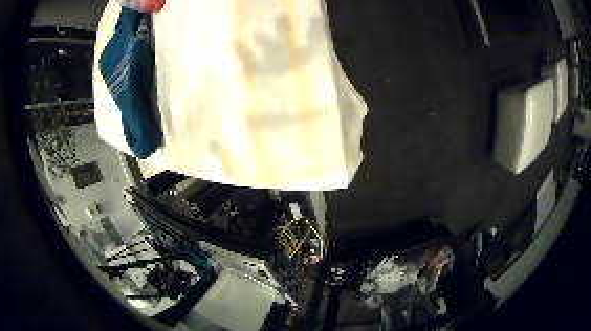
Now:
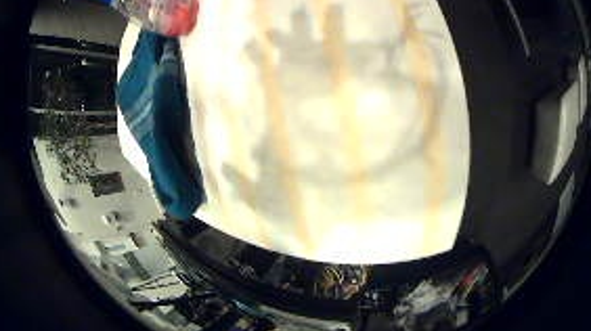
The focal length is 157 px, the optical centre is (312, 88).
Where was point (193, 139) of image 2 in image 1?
[157, 93]
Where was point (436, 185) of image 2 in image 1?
[310, 111]
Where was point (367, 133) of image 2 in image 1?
[257, 68]
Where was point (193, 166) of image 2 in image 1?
[156, 114]
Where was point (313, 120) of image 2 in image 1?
[227, 63]
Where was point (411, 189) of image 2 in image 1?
[289, 112]
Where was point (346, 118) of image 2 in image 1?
[246, 59]
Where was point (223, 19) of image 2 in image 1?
[183, 1]
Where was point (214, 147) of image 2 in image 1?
[171, 95]
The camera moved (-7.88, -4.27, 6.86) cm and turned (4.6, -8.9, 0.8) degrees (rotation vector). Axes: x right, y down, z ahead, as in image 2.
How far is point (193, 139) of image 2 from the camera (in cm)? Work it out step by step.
Match in image 1: (157, 93)
Lens distortion: too large to triangulate
Depth by eye ≈ 18.9 cm
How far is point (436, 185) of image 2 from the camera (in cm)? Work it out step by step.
Match in image 1: (310, 111)
Lens distortion: too large to triangulate
Depth by eye ≈ 9.3 cm
